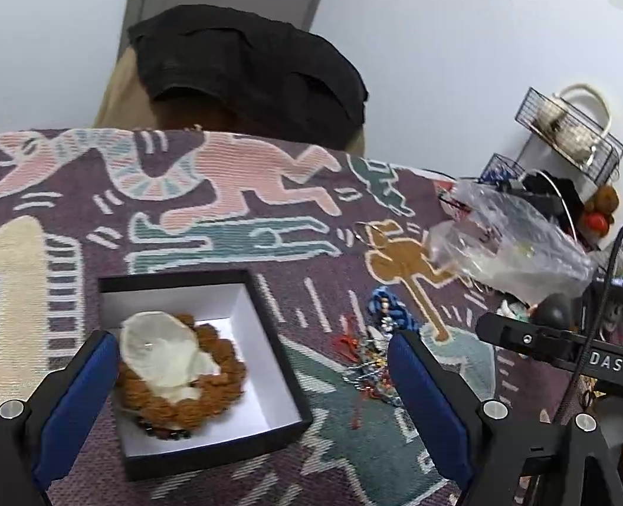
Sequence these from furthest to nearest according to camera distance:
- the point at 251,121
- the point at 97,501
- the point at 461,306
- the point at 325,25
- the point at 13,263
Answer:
the point at 325,25 → the point at 251,121 → the point at 461,306 → the point at 13,263 → the point at 97,501

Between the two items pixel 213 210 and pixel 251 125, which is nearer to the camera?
pixel 213 210

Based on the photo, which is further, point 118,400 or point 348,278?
point 348,278

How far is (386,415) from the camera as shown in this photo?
273mm

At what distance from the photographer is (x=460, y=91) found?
99.8 cm

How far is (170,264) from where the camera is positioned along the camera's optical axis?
298 millimetres

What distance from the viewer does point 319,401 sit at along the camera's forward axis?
26.0 centimetres

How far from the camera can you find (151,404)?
0.590ft

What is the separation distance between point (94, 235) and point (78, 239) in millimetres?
17

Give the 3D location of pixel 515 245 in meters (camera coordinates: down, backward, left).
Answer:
(-0.007, -0.479, -0.306)

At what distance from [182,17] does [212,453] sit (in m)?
0.666

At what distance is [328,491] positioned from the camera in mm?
209

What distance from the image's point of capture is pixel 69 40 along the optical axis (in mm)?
1068

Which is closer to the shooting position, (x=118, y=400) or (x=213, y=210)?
(x=118, y=400)

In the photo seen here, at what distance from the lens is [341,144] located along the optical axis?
2.216 feet

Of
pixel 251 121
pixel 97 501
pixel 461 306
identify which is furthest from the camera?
pixel 251 121

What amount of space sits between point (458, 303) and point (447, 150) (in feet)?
2.610

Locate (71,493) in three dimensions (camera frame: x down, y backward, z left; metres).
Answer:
(0.143, -0.140, 0.129)

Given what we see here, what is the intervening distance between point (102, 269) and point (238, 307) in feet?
0.395

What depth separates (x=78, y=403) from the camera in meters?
0.073

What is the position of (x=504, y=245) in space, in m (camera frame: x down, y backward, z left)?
(-0.006, -0.441, -0.261)

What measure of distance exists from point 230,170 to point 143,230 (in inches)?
5.98

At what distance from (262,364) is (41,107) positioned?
1.675m
